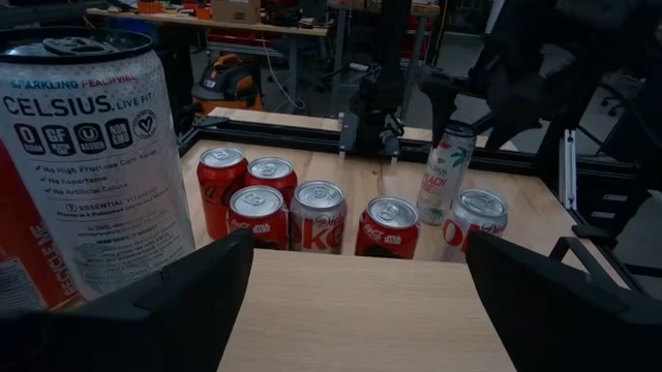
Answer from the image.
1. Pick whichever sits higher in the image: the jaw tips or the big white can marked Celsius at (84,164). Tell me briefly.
The big white can marked Celsius at (84,164) is higher in the image.
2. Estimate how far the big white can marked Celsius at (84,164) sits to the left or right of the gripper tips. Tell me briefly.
9.7 centimeters left, approximately.
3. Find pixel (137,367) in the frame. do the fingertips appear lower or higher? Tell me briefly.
The fingertips are higher in the frame.
